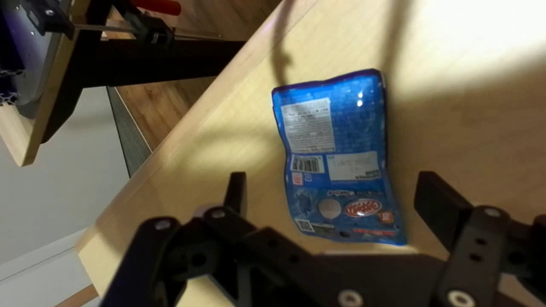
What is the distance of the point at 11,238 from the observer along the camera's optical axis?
1208 millimetres

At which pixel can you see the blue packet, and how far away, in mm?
[349,136], 201 mm

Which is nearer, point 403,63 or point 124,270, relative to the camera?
point 124,270

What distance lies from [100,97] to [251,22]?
106.3cm

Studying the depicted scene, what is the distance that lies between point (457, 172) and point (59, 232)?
5.114 ft

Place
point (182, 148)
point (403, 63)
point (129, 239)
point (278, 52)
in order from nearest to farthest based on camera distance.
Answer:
point (403, 63), point (278, 52), point (182, 148), point (129, 239)

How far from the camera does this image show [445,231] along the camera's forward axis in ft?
0.44

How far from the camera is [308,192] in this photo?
0.23m

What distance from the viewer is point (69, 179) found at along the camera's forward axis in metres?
1.44

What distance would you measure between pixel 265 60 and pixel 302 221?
12.9cm

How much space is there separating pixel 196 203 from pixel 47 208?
1340 mm

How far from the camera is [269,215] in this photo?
28.3cm

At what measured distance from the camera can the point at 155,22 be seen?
39.9 cm

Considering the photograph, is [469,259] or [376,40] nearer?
[469,259]

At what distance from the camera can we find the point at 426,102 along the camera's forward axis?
0.19 m

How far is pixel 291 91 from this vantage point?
22.2cm

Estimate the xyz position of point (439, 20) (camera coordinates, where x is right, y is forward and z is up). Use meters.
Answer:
(0.090, 0.172, 0.073)

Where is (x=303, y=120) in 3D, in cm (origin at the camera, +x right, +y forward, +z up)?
(2.0, 21.8, 2.3)
